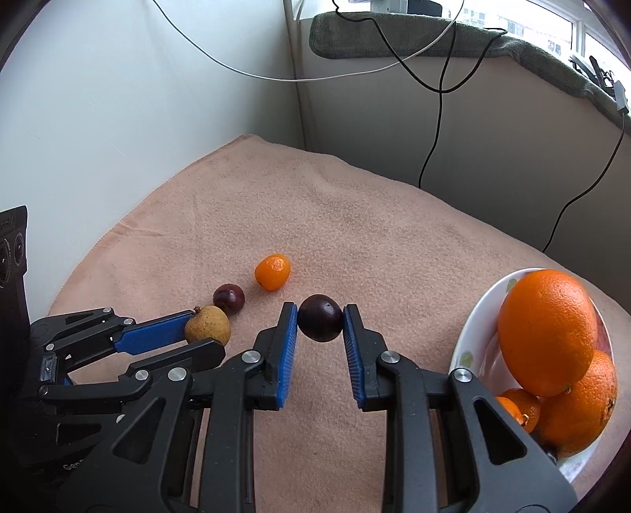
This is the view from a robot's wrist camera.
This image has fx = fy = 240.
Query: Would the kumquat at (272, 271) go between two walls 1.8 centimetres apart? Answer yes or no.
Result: no
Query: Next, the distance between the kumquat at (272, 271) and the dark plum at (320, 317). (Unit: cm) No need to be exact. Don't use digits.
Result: seven centimetres
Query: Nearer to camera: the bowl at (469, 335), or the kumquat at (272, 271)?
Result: the bowl
